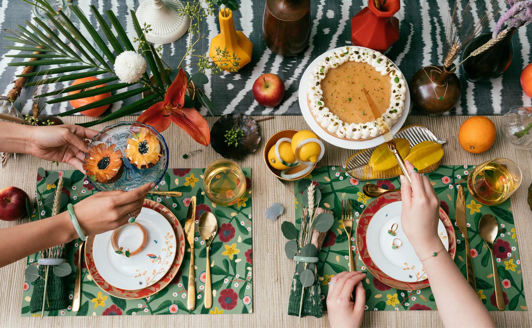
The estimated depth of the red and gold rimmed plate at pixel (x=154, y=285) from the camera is 77.7 cm.
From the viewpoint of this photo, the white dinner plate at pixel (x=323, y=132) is 79.8 cm away.
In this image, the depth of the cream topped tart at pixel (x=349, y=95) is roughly 80.6 cm.
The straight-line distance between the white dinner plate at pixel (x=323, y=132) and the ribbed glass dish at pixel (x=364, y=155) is 11.5 cm.
